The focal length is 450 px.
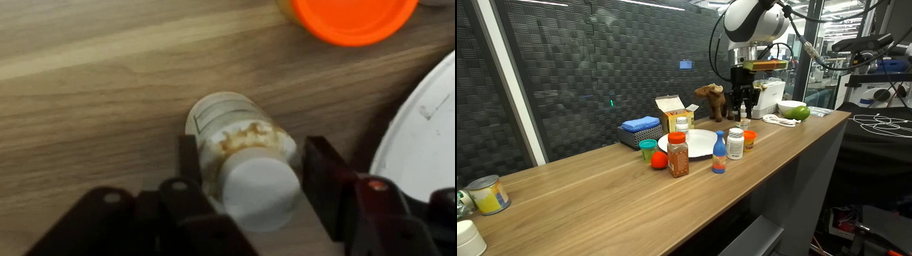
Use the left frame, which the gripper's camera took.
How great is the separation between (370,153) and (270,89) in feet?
0.216

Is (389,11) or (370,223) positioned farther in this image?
(389,11)

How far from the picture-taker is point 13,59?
0.219 m

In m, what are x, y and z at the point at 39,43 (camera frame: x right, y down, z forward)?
(-0.097, -0.043, 0.219)

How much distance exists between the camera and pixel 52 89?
0.225 metres

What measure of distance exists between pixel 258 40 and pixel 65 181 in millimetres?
128

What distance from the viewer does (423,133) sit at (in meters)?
0.251

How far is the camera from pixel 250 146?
0.531 feet

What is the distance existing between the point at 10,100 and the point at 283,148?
0.484 feet

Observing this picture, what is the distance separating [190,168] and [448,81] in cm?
15.3

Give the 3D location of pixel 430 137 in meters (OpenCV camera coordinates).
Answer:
(0.107, 0.004, 0.255)

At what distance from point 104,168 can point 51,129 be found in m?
0.036

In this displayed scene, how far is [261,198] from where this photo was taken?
0.153m

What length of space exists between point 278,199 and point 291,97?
9.9 cm

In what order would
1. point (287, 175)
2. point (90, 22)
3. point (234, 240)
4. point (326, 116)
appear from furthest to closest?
point (326, 116), point (90, 22), point (287, 175), point (234, 240)

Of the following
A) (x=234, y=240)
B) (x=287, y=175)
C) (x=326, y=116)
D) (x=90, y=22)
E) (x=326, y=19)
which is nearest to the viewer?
(x=234, y=240)

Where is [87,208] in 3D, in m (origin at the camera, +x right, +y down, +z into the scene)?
(-0.035, 0.020, 0.111)

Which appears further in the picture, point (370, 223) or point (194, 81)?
point (194, 81)

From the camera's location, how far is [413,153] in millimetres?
251

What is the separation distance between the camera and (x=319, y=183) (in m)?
0.157

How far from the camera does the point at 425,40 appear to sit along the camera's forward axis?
24.5 centimetres

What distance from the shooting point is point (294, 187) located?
0.504 feet

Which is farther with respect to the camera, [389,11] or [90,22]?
[90,22]
